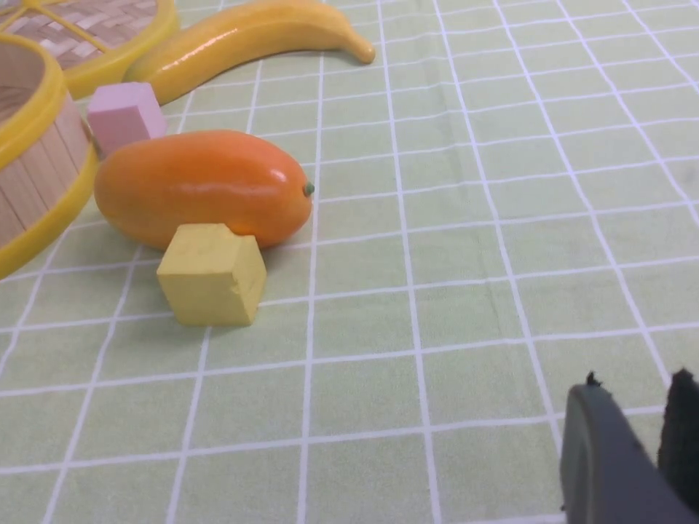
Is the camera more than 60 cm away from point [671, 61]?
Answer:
no
